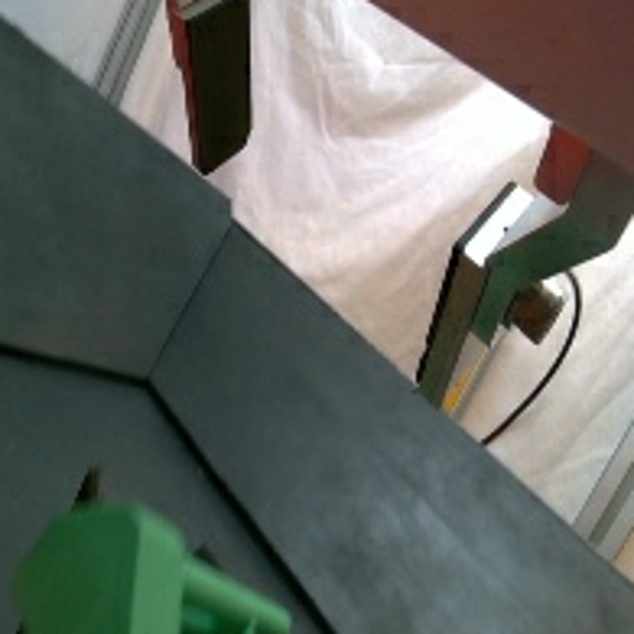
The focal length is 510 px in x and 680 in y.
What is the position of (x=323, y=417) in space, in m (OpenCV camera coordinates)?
(0.006, 0.072, 0.481)

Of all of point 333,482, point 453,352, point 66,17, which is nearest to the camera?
point 453,352

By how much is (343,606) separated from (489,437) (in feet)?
0.854

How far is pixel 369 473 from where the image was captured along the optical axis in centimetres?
45.0

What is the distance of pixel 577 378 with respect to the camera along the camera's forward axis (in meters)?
0.539

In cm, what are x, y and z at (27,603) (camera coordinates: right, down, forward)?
(-7.8, 5.8, 13.0)

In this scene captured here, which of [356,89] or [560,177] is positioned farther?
[356,89]

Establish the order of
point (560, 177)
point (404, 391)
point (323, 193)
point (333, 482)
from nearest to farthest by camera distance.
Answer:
point (560, 177) → point (333, 482) → point (404, 391) → point (323, 193)

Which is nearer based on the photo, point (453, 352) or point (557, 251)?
point (557, 251)

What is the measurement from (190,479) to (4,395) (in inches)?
6.01

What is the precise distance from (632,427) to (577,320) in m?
0.089

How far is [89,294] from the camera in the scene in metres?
0.445

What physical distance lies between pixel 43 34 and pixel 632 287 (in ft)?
3.135

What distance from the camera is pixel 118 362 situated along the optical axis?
0.465 m

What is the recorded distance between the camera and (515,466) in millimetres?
548

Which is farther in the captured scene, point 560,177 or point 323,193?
point 323,193

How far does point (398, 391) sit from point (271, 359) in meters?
0.130

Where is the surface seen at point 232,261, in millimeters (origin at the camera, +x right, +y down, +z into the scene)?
(-101, -49, 607)

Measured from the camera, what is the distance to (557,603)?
395mm

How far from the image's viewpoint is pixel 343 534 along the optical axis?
1.358 ft

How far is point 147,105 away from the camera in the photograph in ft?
3.117

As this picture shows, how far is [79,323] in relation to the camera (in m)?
0.432

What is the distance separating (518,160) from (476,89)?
116 millimetres
